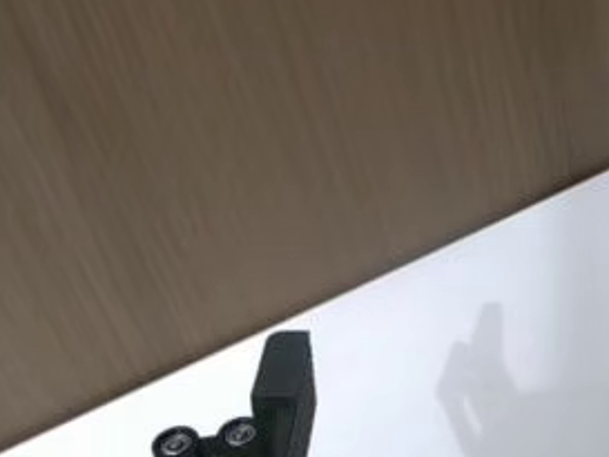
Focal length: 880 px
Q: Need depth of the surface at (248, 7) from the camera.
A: Approx. 349mm
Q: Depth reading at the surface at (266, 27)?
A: Approx. 354mm
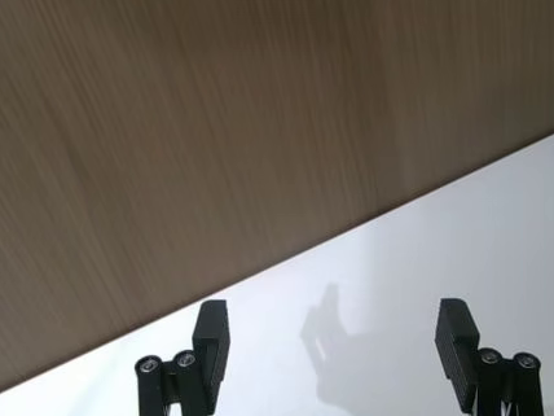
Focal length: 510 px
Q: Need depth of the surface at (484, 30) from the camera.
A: Approx. 421mm
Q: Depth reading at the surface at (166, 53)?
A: Approx. 329mm
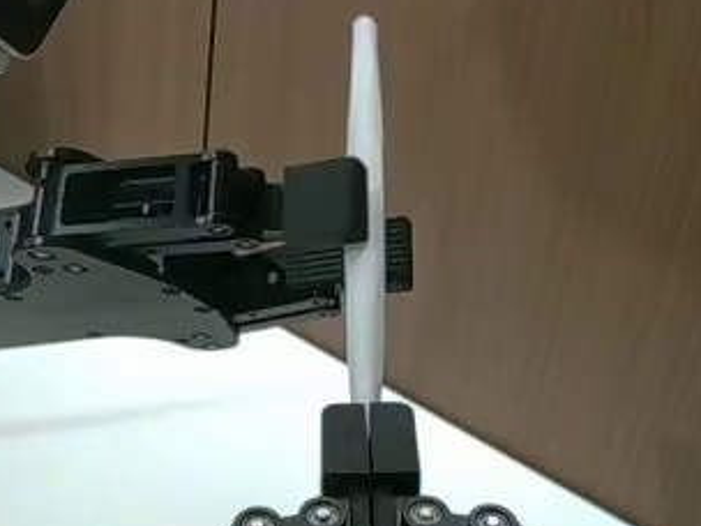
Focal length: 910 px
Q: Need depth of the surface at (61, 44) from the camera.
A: Approx. 848mm
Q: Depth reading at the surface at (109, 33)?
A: Approx. 794mm
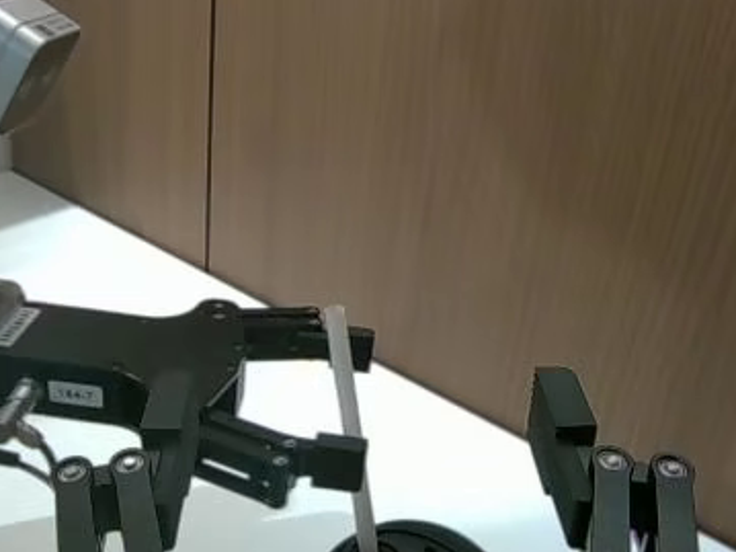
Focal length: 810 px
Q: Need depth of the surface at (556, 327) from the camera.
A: Approx. 568mm
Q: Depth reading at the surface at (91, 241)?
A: Approx. 835mm
